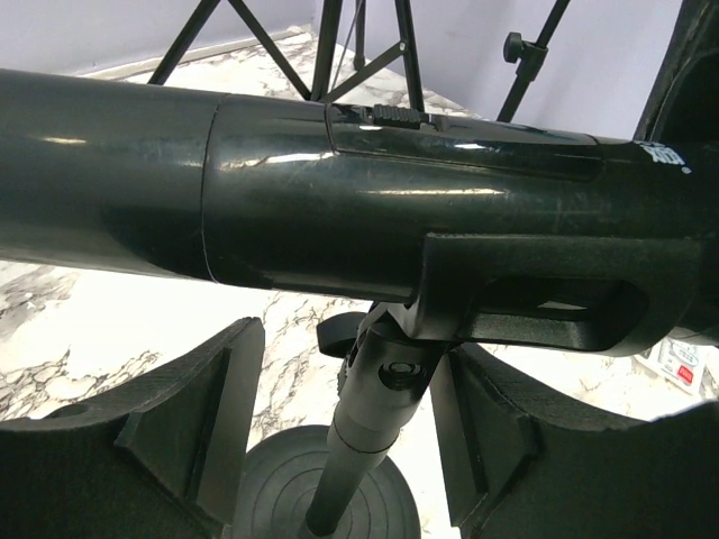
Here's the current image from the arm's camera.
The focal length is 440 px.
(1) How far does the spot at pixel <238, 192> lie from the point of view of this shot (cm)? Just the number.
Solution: 7.2
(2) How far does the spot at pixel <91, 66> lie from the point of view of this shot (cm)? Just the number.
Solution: 51.2
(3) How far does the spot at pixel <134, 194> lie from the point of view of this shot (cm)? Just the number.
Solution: 7.3
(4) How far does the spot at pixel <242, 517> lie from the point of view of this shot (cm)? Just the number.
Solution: 22.6
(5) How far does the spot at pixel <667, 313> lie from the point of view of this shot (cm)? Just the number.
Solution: 7.6
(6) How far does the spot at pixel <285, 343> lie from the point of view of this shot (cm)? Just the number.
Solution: 31.7
